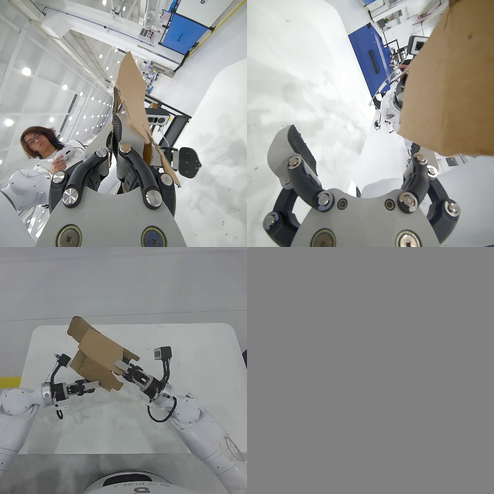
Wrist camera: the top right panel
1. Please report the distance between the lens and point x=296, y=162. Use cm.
Approximately 7.1 cm.
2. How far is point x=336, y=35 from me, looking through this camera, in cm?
Somewhere near 47.6 cm.
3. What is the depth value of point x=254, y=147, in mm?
145 mm or so.
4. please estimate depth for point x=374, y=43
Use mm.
That's 671 mm.
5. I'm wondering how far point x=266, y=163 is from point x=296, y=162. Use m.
My estimate is 0.141 m.
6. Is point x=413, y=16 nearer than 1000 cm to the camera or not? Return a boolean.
true
